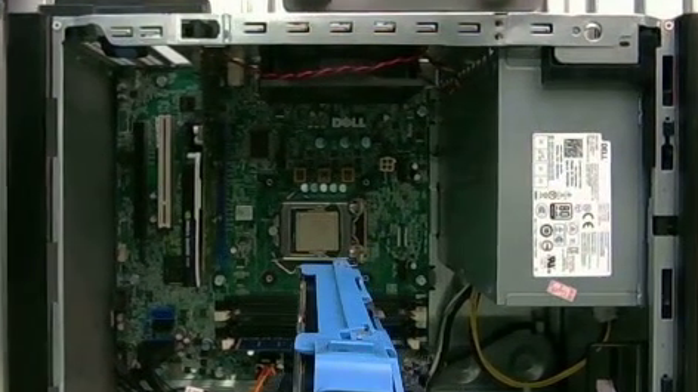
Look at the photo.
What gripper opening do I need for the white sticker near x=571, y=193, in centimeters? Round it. 4 centimeters
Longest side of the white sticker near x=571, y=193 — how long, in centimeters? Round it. 8 centimeters
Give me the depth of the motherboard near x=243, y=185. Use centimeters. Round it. 45 centimeters
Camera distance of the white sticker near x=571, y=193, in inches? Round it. 12 inches
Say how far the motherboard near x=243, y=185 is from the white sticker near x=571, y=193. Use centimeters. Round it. 24 centimeters
